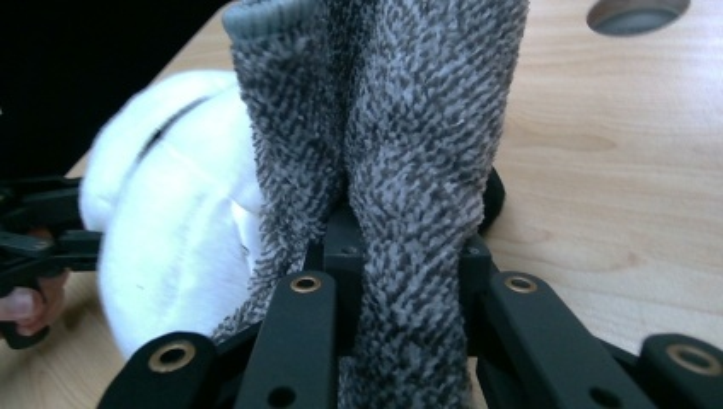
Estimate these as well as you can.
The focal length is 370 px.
> Give me the direct distance from the panda at (173,247) to the spot at pixel (161,75). Use centimetres. Roughly is fine. Answer in JSON.
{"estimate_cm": 49}
> Give me the direct distance from the spot at pixel (442,317) to the spot at pixel (614,161). Use centimetres. Roughly is fine. Answer in JSON.
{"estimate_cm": 16}
> Give me the direct distance from the spot at pixel (597,159) to the spot at pixel (62,380). Use centimetres. Roughly is fine. Answer in JSON.
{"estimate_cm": 38}
> Give me the direct distance from the spot at pixel (623,191) to the spot at pixel (711,174). Use centimetres. Roughly is fine. Answer in JSON.
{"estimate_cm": 3}
> What's the camera depth reading for the panda at (173,247)? Use centimetres. Roughly is fine. Answer in JSON.
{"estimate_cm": 14}
> Is the spot at pixel (614,161) less than 25 centimetres out from the lens? Answer in JSON.
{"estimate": true}
